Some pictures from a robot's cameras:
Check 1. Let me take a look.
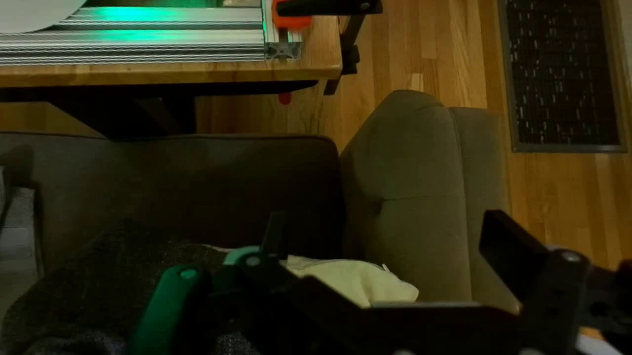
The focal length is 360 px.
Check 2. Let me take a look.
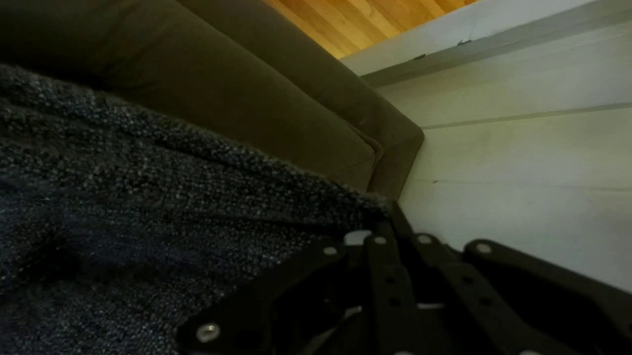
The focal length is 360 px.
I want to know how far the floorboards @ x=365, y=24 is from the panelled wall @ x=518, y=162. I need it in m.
1.2 m

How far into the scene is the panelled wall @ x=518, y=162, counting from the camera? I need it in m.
0.4 m

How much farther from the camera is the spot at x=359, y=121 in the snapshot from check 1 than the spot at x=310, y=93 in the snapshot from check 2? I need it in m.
0.8 m

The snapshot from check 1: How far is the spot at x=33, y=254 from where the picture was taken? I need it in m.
0.6 m

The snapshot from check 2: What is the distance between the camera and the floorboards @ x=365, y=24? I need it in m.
1.4 m

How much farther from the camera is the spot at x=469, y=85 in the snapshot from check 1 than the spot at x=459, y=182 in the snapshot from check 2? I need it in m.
0.8 m

